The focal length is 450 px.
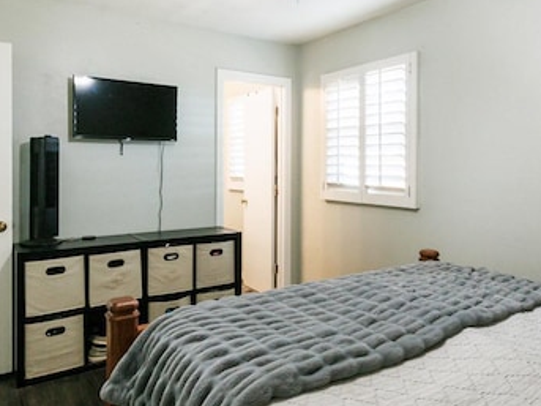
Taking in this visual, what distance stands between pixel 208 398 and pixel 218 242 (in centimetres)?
237

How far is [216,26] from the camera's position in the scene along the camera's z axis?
145 inches

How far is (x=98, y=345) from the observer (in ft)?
10.2

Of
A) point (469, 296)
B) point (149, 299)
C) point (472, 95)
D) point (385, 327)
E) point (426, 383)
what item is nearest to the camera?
point (426, 383)

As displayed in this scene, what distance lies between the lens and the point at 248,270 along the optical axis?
16.2 ft

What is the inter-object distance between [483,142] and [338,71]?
1488 mm

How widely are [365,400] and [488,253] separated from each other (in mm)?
1947

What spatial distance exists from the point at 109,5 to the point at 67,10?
0.94 feet

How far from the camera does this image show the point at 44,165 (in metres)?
3.02

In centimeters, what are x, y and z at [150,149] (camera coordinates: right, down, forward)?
(-94, -43, 364)

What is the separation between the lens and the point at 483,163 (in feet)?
8.98

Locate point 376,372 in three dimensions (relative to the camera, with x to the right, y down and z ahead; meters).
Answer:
(0.31, 0.48, 1.32)

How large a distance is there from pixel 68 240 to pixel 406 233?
2377 millimetres

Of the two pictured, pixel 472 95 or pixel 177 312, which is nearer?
pixel 177 312

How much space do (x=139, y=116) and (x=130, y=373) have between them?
2260 mm

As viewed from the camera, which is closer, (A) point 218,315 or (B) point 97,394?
(A) point 218,315

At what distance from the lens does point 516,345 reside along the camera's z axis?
4.80 feet

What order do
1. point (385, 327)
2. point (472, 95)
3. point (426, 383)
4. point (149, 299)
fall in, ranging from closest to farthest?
point (426, 383) → point (385, 327) → point (472, 95) → point (149, 299)

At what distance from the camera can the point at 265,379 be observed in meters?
1.18

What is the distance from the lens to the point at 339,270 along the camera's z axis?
392cm

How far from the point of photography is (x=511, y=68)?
2526 mm

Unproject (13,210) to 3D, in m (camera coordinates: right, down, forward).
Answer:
(-1.68, 0.04, 3.12)

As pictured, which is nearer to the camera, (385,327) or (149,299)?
(385,327)
